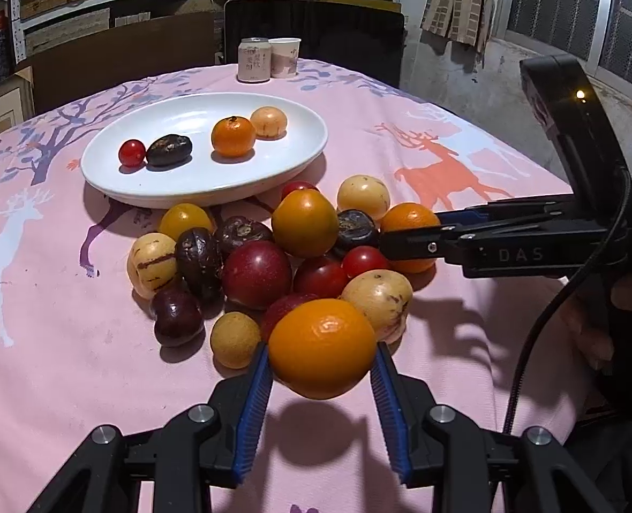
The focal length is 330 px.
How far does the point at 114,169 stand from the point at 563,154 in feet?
1.201

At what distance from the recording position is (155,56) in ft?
3.569

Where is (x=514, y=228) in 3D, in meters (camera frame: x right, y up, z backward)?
(0.094, 0.014, -0.137)

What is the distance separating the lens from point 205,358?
6.45 inches

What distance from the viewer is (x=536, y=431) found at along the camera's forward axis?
0.059 metres

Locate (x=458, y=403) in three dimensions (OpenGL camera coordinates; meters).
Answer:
(0.073, -0.075, -0.146)

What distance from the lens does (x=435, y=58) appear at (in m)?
1.495

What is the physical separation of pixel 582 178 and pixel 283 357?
0.151m

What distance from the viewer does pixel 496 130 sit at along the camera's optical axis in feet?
4.508

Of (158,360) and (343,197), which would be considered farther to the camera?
(343,197)

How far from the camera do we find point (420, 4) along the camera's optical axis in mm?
1381

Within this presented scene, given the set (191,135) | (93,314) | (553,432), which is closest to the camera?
(553,432)

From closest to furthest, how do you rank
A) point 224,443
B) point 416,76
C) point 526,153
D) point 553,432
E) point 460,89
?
point 224,443 < point 553,432 < point 526,153 < point 460,89 < point 416,76

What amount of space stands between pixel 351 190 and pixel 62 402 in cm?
24.4

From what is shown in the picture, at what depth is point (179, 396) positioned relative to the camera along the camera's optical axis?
144 mm

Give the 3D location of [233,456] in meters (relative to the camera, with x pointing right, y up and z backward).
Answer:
(-0.019, -0.044, -0.062)

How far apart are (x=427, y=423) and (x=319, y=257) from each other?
0.423 ft

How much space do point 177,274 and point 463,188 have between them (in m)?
0.292

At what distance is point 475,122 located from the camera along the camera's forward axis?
145.9 centimetres

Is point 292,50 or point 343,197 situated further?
point 292,50

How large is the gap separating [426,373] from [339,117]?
15.09 inches

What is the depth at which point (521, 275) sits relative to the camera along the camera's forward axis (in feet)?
0.417

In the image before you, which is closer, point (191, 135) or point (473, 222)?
point (473, 222)
